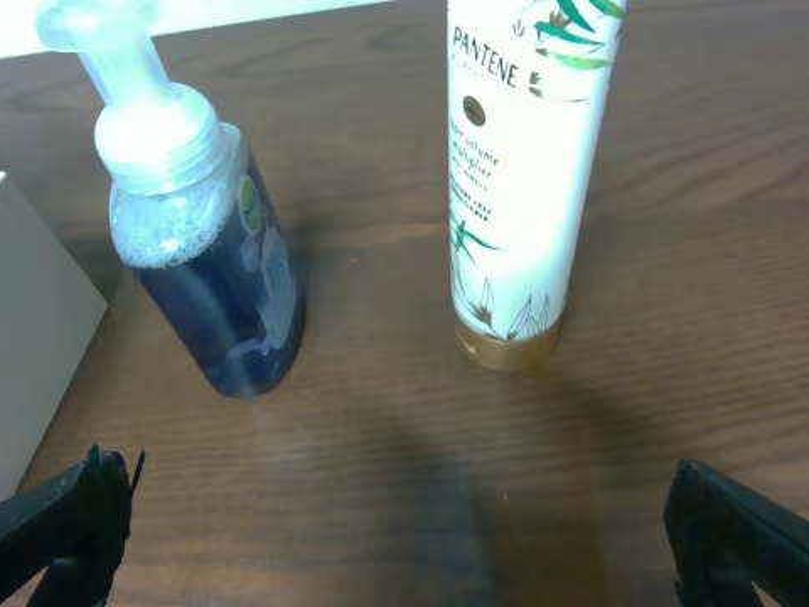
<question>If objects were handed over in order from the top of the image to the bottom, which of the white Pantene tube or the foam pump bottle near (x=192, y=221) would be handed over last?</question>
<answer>The foam pump bottle.</answer>
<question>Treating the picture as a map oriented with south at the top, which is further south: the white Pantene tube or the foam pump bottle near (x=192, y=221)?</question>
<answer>The white Pantene tube.</answer>
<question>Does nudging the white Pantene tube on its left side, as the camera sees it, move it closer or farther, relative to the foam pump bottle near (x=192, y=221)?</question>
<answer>Farther.</answer>
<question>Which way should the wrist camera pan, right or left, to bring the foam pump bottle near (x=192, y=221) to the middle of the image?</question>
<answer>Left.</answer>
